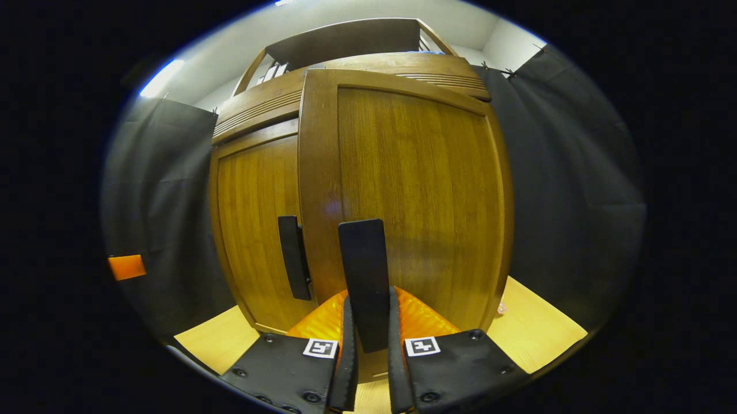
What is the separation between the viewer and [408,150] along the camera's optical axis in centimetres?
16.7

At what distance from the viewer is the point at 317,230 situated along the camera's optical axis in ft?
0.47

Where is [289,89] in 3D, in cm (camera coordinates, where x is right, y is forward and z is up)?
(-15.1, 24.9, 25.9)

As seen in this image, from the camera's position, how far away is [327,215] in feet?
0.47

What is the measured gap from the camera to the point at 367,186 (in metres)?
0.16

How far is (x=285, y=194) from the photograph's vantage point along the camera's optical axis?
0.858ft

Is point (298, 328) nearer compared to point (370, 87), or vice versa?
point (298, 328)

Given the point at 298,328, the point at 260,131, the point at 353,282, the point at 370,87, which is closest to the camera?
the point at 298,328

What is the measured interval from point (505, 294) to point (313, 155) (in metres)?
0.87

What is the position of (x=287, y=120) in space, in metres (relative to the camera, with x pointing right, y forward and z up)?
(-0.142, 0.257, 0.177)

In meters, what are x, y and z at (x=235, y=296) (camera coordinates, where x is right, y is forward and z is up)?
(-0.310, 0.296, -0.223)

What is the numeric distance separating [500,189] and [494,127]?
105 mm

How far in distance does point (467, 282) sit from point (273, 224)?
0.989ft

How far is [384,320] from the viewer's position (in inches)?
4.52

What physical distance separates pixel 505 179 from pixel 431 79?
214 millimetres

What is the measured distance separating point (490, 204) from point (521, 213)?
852 mm

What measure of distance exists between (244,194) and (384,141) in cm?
26.0

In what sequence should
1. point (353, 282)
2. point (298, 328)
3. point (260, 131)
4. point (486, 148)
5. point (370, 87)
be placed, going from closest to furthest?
point (298, 328), point (353, 282), point (370, 87), point (486, 148), point (260, 131)

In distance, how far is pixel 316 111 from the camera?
0.14 m

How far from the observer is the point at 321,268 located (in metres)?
0.14

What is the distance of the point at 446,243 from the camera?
0.18 m

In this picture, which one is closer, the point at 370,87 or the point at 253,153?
the point at 370,87

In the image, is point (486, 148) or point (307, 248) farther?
point (486, 148)
